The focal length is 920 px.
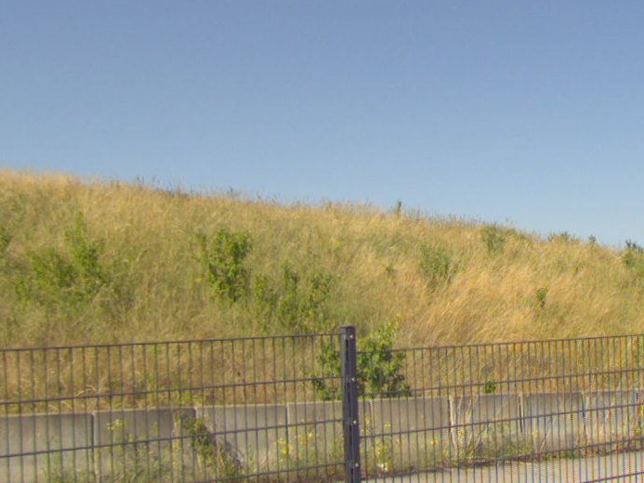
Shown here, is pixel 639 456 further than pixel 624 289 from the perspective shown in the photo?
No

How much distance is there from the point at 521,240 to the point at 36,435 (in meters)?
20.1

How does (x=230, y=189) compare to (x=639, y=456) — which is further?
(x=230, y=189)

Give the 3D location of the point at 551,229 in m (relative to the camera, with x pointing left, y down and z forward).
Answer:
(-8.03, -0.40, 31.67)

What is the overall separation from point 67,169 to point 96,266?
10494 mm

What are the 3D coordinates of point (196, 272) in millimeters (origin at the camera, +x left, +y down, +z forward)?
(2187, 543, 16643)

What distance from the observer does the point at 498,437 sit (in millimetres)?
10564

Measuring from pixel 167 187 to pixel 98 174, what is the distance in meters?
2.26

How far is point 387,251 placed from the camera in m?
23.2

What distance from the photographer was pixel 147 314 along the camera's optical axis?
15.1 meters

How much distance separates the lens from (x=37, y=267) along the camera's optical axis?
15556mm

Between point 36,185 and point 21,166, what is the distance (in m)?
1.42

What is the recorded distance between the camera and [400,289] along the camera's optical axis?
61.8ft

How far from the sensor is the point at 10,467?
828 cm

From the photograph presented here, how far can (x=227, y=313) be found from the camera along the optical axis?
631 inches

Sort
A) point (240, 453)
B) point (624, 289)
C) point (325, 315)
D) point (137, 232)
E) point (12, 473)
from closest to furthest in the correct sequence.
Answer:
point (12, 473) < point (240, 453) < point (325, 315) < point (137, 232) < point (624, 289)

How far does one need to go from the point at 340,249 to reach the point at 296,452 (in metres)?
12.1

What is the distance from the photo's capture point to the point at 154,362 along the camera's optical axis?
11440 mm

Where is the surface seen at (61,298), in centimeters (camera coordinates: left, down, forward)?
(393, 85, 1454)

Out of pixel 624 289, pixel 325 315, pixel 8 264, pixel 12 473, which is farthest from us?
pixel 624 289

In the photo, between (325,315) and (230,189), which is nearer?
(325,315)

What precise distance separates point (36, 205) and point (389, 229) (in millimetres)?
9765

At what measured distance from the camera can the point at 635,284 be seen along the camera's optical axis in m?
25.3
